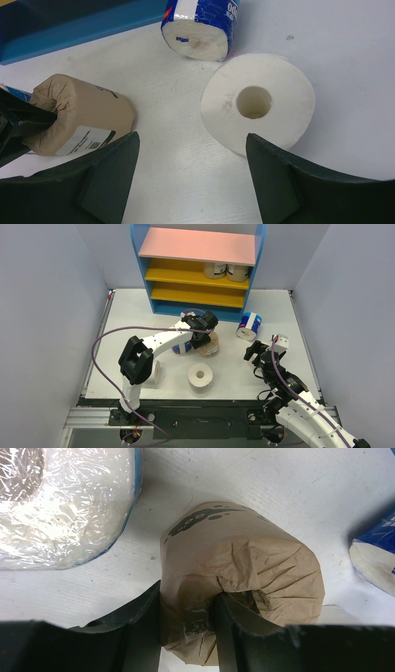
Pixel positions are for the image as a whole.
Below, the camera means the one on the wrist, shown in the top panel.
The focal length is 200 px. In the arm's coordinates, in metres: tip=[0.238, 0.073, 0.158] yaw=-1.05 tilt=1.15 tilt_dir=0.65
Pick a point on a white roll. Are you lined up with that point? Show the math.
White roll: at (258, 102)
Going straight down, the gripper lands at: (225, 151)
Offset right in the picture: about 0.052 m
Offset up in the picture: about 0.051 m
Picture right, in the arm's axes = (cos(yaw), sin(yaw)) = (cos(-1.05), sin(-1.05)) = (0.498, -0.867)
Picture up, in the arm's axes = (-sin(yaw), cos(yaw)) = (0.867, 0.498)
Move = offset right * picture right + offset up * picture up = 0.052 * (0.498, -0.867) + 0.051 * (0.867, 0.498) = (0.070, -0.020) m
New position = tip + move = (0.238, 0.073) + (0.070, -0.020) = (0.308, 0.053) m
Distance to move = sqrt(0.070^2 + (-0.020)^2) = 0.073 m
Lined up (within 0.02 m)? 0.073 >= 0.02, so no
